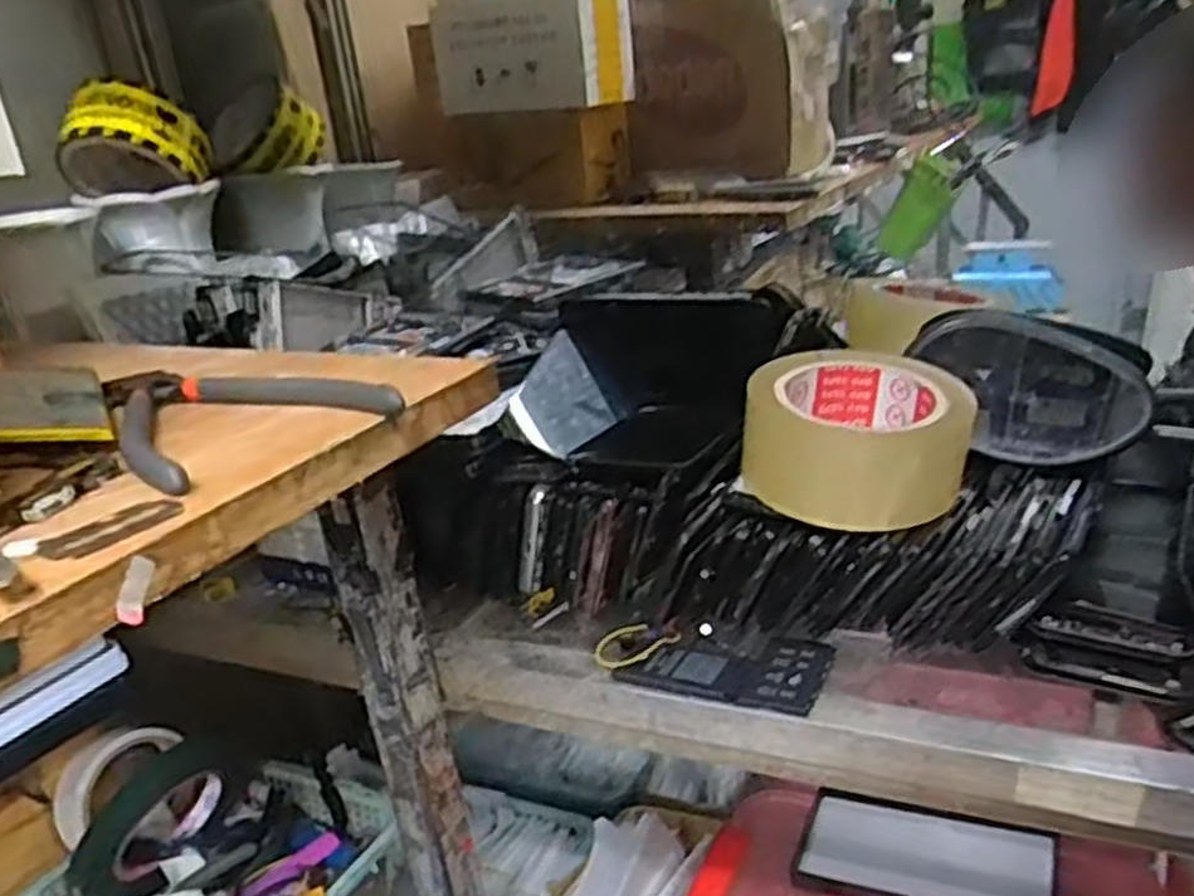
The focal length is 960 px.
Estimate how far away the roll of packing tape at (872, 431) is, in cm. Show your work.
Edge pixels: (741, 437), (973, 437)
Actual size across the view ~ 12.3 cm
Size in the image = 973 - 741 = 232 px
Distance from the camera = focal length * actual size / size in the image = 960 * 12.3 / 232 = 50.9 cm
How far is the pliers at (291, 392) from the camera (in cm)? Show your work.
Edge pixels: (121, 458), (399, 392)
Actual size across the view ~ 11.4 cm
Size in the image = sqrt((399 - 121)**2 + (458 - 392)**2) = 286 px
Distance from the camera = focal length * actual size / size in the image = 960 * 11.4 / 286 = 38.3 cm
